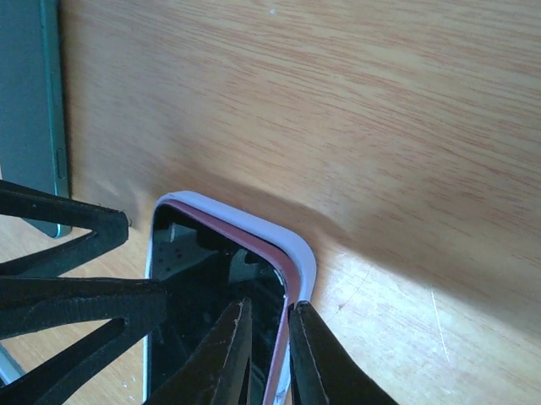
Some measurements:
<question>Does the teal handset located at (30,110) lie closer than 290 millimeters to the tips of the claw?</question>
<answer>yes</answer>
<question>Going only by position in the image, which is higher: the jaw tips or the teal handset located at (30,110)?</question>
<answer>the teal handset located at (30,110)</answer>
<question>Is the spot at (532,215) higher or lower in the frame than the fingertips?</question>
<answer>higher</answer>
